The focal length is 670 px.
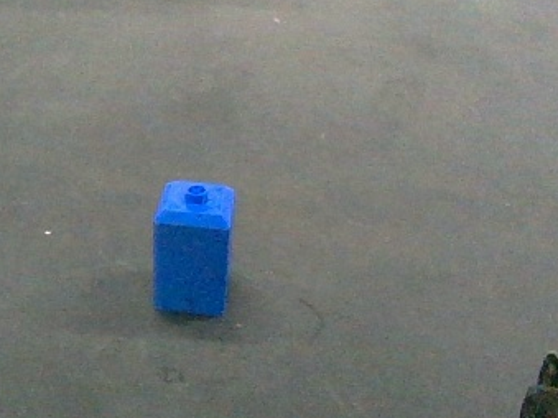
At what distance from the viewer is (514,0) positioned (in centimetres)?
124.4

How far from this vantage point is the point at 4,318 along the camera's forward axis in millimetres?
396

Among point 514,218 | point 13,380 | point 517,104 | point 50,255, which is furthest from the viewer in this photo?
point 517,104

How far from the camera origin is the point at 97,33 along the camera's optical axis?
35.19 inches

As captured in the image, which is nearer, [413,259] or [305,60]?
[413,259]

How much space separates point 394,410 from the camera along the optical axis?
37.1cm

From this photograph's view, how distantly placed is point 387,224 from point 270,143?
0.524 feet

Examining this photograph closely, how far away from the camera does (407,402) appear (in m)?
0.377

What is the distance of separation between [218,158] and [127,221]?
13.4 cm

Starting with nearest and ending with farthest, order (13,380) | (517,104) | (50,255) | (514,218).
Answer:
(13,380) → (50,255) → (514,218) → (517,104)

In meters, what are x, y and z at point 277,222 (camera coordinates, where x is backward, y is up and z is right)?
(-0.518, -0.011, -0.002)

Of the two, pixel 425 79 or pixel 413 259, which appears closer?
pixel 413 259

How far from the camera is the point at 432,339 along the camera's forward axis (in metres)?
0.423

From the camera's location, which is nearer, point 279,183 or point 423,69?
point 279,183

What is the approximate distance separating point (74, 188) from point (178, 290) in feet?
0.591

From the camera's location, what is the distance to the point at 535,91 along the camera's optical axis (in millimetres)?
844

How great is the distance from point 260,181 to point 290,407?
9.82 inches

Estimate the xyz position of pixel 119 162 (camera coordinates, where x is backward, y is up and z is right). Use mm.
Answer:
(-583, 42, -143)

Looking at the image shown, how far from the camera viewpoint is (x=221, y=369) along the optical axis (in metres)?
0.382

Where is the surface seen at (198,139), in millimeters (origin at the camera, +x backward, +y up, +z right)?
(-638, 68, -79)

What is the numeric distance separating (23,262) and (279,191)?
21.8cm

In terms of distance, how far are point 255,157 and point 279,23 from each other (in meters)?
0.449

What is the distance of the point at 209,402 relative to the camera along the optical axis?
1.184 ft
